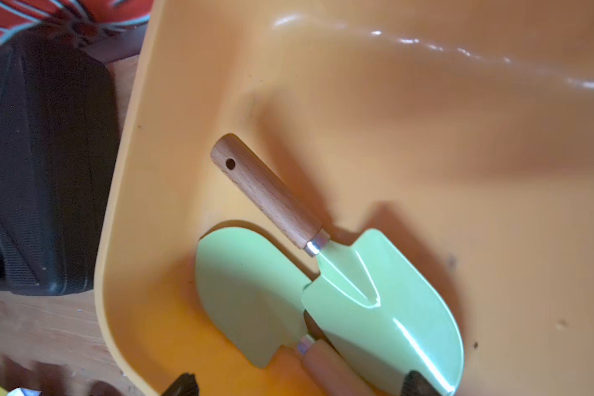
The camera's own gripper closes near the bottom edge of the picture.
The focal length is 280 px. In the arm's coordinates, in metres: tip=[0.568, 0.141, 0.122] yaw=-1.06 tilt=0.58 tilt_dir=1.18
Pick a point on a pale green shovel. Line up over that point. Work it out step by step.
Pale green shovel: pixel (379, 310)
Where the gripper would land: (355, 311)
Gap right in the picture ≈ 0.015 m
Gap up in the picture ≈ 0.002 m
Picture right, in the arm's axes = (cos(yaw), sin(yaw)) = (cos(-1.06), sin(-1.06)) = (0.489, -0.872)
Picture up, in the arm's axes = (-sin(yaw), cos(yaw)) = (0.872, 0.489)
Move = gap right * picture right + gap up * picture up = 0.015 * (0.489, -0.872) + 0.002 * (0.872, 0.489) = (0.009, -0.012) m
Goal = tip + move = (0.568, 0.141) + (0.009, -0.012) = (0.577, 0.129) m
Length of the move = sqrt(0.009^2 + (-0.012)^2) = 0.015 m
Already lined up (within 0.02 m)? 0.015 < 0.02, so yes
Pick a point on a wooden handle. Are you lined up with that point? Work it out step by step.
Wooden handle: pixel (234, 158)
Where the gripper would land: (355, 311)
Gap right in the picture ≈ -0.067 m
Gap up in the picture ≈ 0.088 m
Picture right, in the arm's axes = (cos(yaw), sin(yaw)) = (cos(-1.06), sin(-1.06)) = (0.489, -0.872)
Picture up, in the arm's axes = (-sin(yaw), cos(yaw)) = (0.872, 0.489)
Move = gap right * picture right + gap up * picture up = -0.067 * (0.489, -0.872) + 0.088 * (0.872, 0.489) = (0.044, 0.101) m
Goal = tip + move = (0.568, 0.141) + (0.044, 0.101) = (0.612, 0.242) m
Length of the move = sqrt(0.044^2 + 0.101^2) = 0.110 m
Lined up (within 0.02 m)? 0.110 >= 0.02, so no
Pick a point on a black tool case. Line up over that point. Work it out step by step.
Black tool case: pixel (14, 128)
Where the gripper would land: (355, 311)
Gap right in the picture ≈ -0.248 m
Gap up in the picture ≈ 0.117 m
Picture right, in the arm's axes = (cos(yaw), sin(yaw)) = (cos(-1.06), sin(-1.06)) = (0.489, -0.872)
Picture up, in the arm's axes = (-sin(yaw), cos(yaw)) = (0.872, 0.489)
Move = gap right * picture right + gap up * picture up = -0.248 * (0.489, -0.872) + 0.117 * (0.872, 0.489) = (-0.019, 0.273) m
Goal = tip + move = (0.568, 0.141) + (-0.019, 0.273) = (0.549, 0.414) m
Length of the move = sqrt((-0.019)^2 + 0.273^2) = 0.274 m
Already lined up (within 0.02 m)? 0.274 >= 0.02, so no
